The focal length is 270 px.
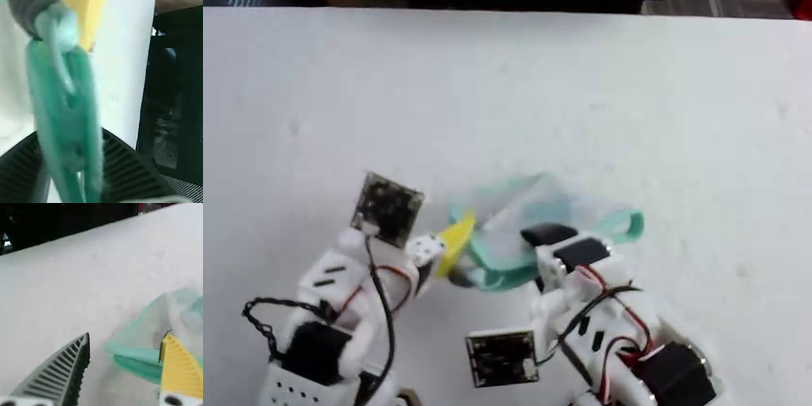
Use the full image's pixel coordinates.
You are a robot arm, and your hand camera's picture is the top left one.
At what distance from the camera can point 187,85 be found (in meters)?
0.62

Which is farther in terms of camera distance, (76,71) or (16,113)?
(16,113)

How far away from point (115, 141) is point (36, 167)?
0.116 ft

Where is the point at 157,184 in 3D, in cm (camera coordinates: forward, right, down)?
(9.3, 1.9, 2.8)

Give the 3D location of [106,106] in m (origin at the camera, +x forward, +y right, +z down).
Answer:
(0.473, 0.008, 0.009)

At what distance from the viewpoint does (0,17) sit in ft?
0.88

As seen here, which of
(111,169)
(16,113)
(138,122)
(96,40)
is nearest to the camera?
(111,169)

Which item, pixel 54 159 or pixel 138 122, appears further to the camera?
pixel 138 122

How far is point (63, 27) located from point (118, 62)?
391 mm

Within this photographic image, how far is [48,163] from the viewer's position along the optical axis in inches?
4.17

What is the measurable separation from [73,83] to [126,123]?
43.9 centimetres

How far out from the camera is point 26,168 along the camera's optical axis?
98mm

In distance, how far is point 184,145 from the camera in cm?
60.3

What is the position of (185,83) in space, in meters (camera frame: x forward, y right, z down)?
(0.627, 0.192, -0.041)

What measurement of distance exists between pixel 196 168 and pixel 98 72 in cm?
29.9

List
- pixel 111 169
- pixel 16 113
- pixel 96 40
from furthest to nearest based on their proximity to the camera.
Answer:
pixel 96 40 > pixel 16 113 > pixel 111 169

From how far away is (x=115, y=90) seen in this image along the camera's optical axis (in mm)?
496

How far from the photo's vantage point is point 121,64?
1.652 feet

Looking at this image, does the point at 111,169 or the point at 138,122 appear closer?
the point at 111,169

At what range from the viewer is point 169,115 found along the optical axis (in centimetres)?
64.4

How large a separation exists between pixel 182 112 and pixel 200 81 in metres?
0.08

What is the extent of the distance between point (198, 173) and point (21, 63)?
43.1 centimetres

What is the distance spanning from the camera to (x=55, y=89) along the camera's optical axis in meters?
0.11
